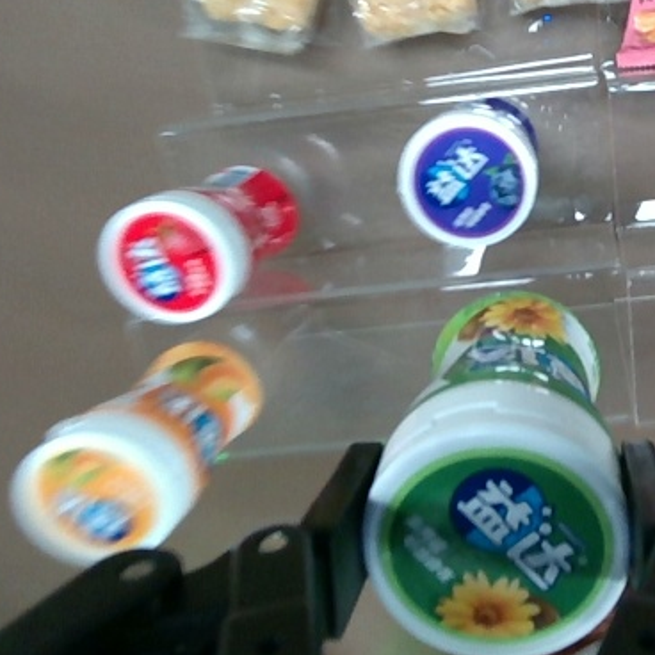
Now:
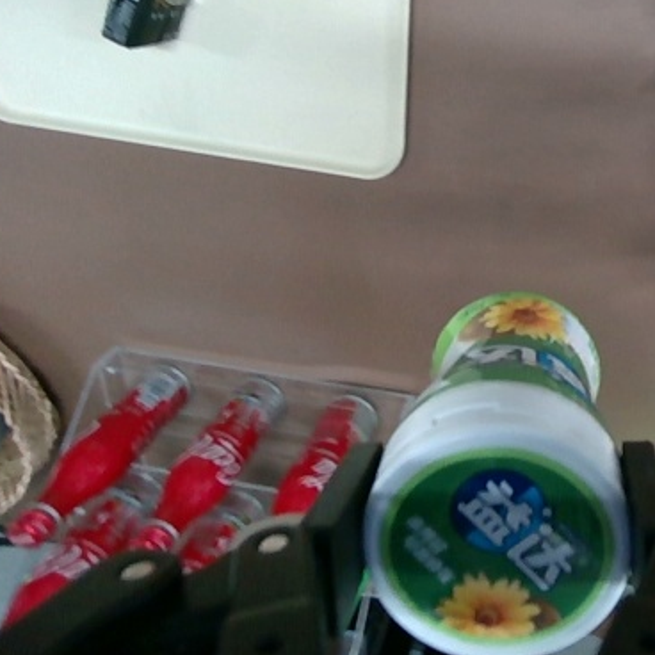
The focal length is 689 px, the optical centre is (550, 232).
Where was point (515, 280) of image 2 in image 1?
[29, 333]
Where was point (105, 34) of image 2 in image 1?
out of view
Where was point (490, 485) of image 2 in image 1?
moved
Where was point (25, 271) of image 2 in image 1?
out of view
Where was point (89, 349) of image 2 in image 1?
out of view
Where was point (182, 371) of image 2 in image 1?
out of view
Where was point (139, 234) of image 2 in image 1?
out of view
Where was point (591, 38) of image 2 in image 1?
[142, 57]
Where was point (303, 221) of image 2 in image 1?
out of view
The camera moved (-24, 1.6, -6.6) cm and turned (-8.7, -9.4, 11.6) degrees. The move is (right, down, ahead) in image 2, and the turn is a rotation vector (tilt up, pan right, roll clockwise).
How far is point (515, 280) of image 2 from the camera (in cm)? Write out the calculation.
Match in image 1: (29, 333)
Lens distortion: too large to triangulate
Depth ≈ 61.0 cm
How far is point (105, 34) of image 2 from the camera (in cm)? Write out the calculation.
Match in image 1: out of view, so can't triangulate
Depth ≈ 49.5 cm
